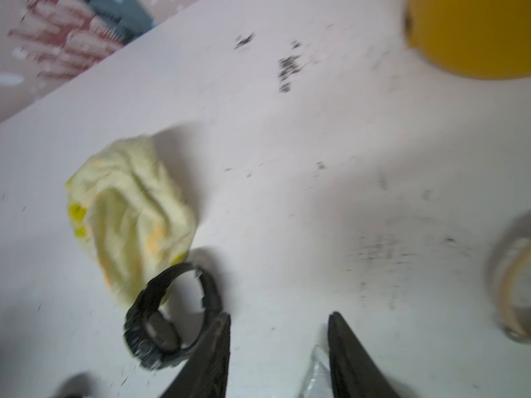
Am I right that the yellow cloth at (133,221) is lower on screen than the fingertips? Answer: no
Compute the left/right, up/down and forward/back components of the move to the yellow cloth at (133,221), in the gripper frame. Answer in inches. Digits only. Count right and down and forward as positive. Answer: -5.9, 1.3, 5.0
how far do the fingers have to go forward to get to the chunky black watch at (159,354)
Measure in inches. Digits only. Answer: 1.6
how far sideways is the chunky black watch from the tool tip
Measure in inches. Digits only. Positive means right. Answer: -3.7
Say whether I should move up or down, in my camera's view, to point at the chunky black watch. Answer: down
